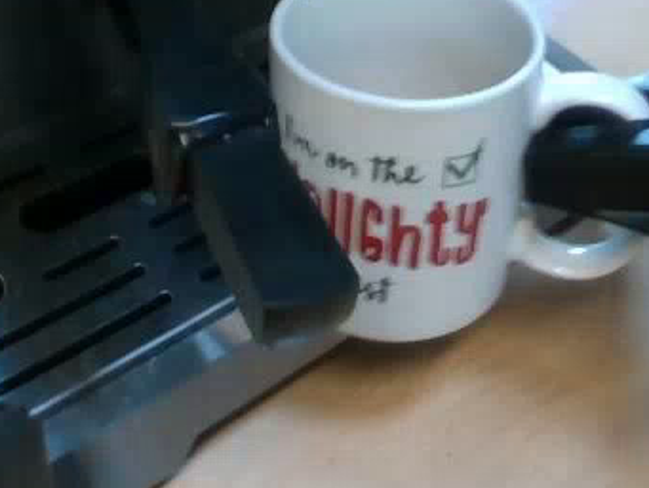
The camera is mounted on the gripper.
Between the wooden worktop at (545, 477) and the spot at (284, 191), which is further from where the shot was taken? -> The wooden worktop at (545, 477).
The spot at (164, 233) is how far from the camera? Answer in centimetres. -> 40.4 centimetres.
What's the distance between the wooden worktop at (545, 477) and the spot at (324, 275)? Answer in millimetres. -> 225 millimetres.
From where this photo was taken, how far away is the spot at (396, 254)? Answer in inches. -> 13.9 inches.
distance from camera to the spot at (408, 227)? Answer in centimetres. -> 34.3 centimetres.
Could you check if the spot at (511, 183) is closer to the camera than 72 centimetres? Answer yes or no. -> Yes.
